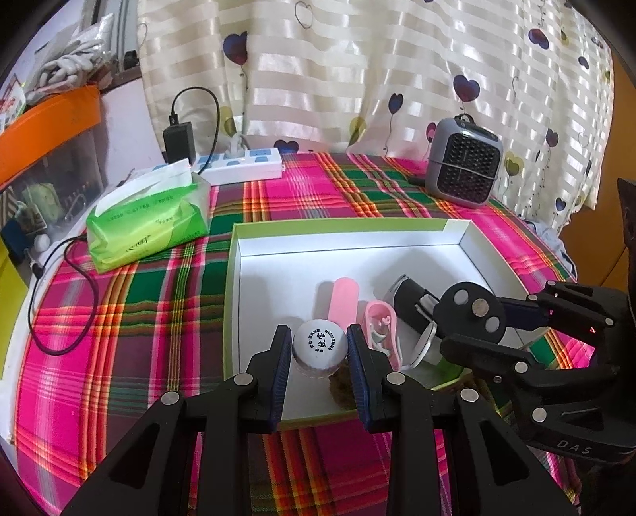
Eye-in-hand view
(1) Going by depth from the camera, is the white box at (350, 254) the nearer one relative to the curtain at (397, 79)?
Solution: Yes
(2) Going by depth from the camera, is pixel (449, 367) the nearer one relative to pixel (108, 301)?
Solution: Yes
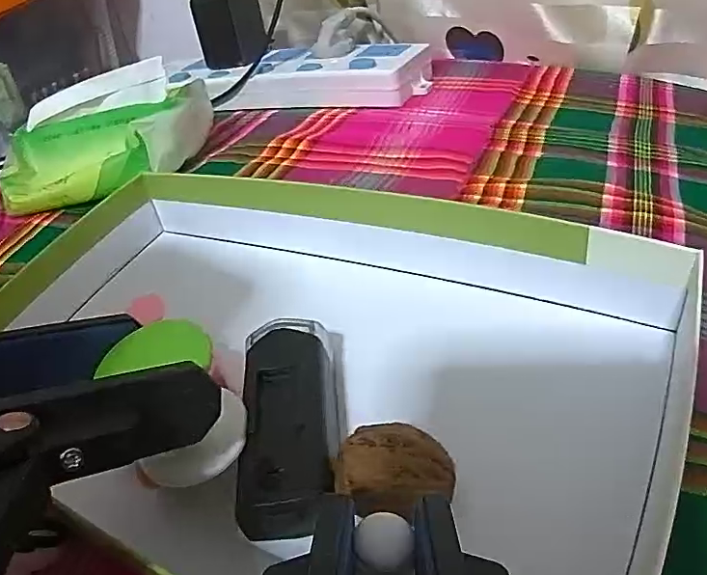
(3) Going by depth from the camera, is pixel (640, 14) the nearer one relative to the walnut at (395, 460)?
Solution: No
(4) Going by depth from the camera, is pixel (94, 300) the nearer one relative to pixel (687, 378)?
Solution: No
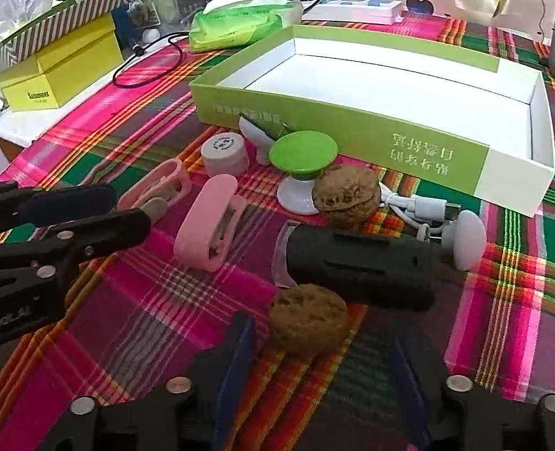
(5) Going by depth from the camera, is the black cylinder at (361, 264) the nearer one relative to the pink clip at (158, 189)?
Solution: Yes
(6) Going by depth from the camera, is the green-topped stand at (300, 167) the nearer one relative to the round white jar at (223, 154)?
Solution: Yes
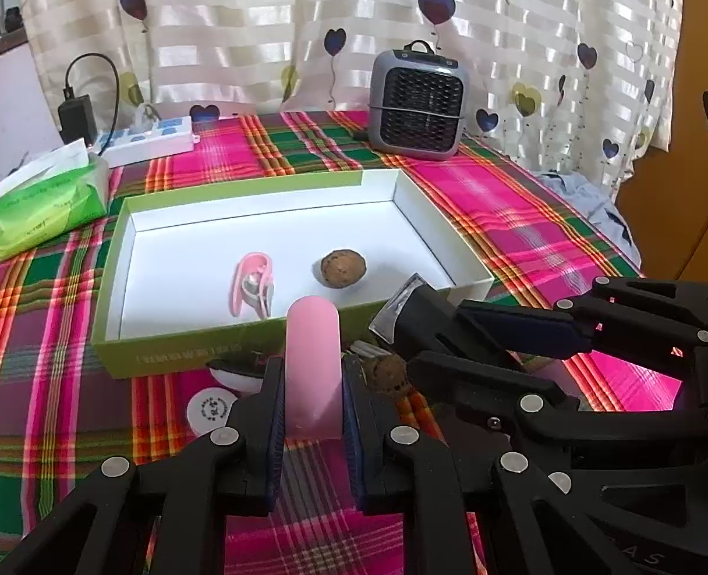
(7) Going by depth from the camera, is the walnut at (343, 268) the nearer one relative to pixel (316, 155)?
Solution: Yes
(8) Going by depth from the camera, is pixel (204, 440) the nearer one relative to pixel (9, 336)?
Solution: Yes
